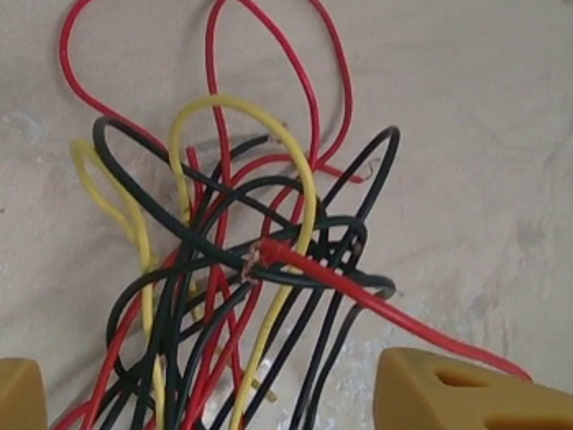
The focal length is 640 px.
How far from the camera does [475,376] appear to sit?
0.09m

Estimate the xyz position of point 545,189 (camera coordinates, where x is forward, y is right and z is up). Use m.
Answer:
(0.381, 0.144, 0.016)

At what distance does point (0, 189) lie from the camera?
0.684 feet

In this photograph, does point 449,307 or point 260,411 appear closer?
point 260,411

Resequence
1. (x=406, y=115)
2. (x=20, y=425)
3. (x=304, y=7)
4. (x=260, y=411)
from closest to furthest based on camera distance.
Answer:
(x=20, y=425) → (x=260, y=411) → (x=304, y=7) → (x=406, y=115)

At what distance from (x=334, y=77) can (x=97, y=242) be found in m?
0.13

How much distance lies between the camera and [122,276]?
233 millimetres

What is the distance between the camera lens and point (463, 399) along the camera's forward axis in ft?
0.26

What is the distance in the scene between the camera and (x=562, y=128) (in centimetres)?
39.3

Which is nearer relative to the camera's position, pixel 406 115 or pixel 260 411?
pixel 260 411

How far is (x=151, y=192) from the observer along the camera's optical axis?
9.49 inches

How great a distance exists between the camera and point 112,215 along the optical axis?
23.1 centimetres

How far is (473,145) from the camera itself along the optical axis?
1.141 ft

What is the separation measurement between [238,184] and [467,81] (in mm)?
155

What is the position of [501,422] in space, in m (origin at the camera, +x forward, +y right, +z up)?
(0.078, 0.024, -0.023)

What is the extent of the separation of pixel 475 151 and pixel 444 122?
0.03 meters

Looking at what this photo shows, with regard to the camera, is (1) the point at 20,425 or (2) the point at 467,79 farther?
(2) the point at 467,79

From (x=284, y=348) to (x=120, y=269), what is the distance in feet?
0.25

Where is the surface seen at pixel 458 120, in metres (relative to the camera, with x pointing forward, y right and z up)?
(0.342, 0.088, 0.050)

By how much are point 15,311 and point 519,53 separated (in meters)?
0.30

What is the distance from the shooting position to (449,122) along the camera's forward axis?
0.34 metres

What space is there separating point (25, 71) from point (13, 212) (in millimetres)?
50

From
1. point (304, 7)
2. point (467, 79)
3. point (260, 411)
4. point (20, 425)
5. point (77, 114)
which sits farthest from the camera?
point (467, 79)
